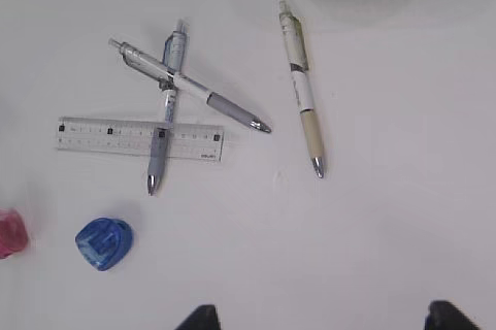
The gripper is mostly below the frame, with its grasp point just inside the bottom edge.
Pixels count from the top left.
- For the next grasp on the pink sharpener at (7, 234), shift left or shift right?
A. right B. left
- B
- What forward distance along the approach axis separates the fingertips from the ruler?
A. 1308 millimetres B. 648 millimetres C. 321 millimetres D. 2641 millimetres
- C
- The distance from the gripper fingertips to the blue sharpener at (103, 242) is what?
A. 168 millimetres B. 344 millimetres
- B
